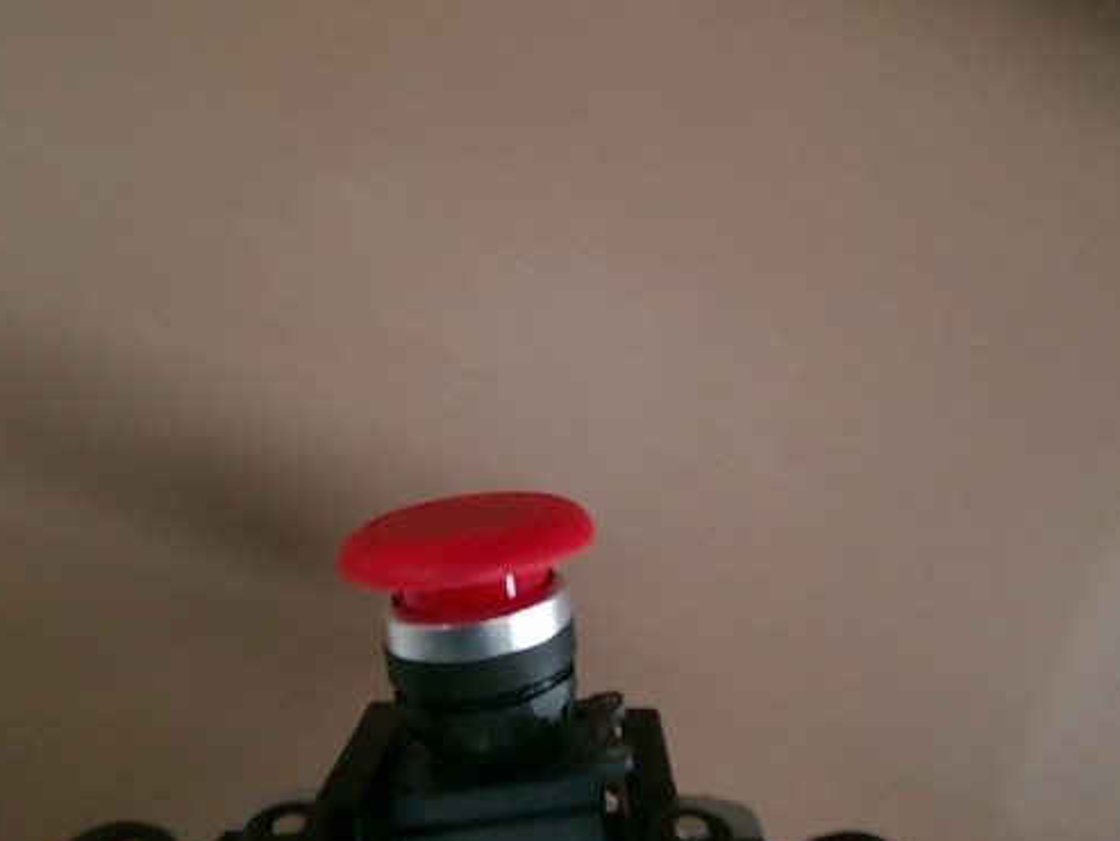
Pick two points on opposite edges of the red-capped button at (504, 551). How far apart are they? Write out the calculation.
Physical span: about 3.8 cm
Edges: (345, 578), (592, 537)
Span in the image = sqrt((592 - 345)^2 + (578 - 537)^2) = 250 px
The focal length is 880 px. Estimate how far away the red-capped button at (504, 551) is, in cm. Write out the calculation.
Depth = focal length * physical span / span in the image = 880 * 3.8 / 250 = 13.4 cm
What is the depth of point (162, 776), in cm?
37.9
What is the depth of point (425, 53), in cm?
38.5
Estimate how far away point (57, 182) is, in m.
0.37
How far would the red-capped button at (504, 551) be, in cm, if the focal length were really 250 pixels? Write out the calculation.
Depth = focal length * physical span / span in the image = 250 * 3.8 / 250 = 3.8 cm
